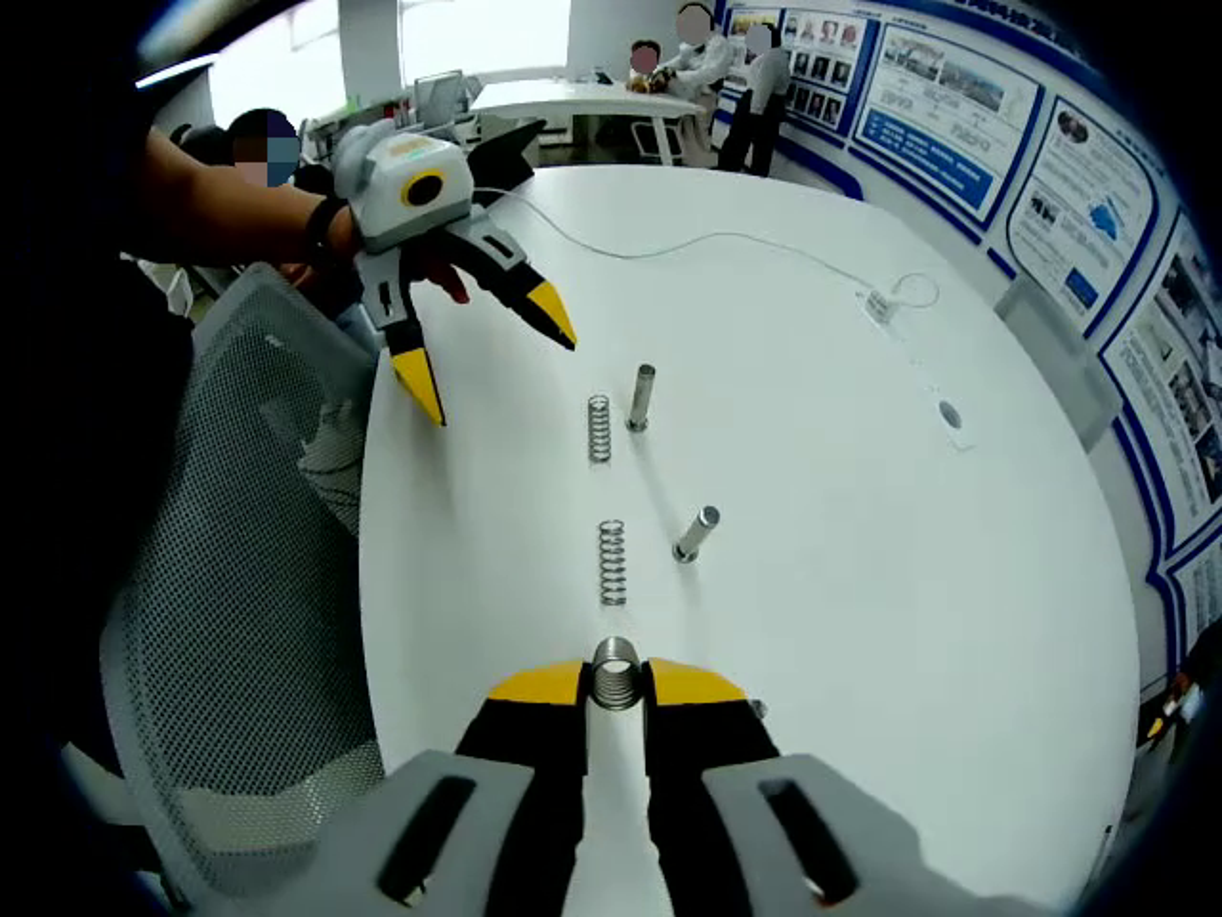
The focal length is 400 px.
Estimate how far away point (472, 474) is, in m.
0.271
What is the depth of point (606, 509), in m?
0.266
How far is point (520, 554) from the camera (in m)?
0.245
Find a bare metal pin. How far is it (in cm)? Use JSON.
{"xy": [707, 520], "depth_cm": 20.4}
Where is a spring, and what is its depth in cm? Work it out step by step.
Position in the image: (613, 568)
Edges: (611, 520), (611, 604)
Span in the image = 604 - 520 = 84 px
Actual span ≈ 5.4 cm
Depth = focal length · actual span / span in the image = 400 · 5.4 / 84 = 25.7 cm
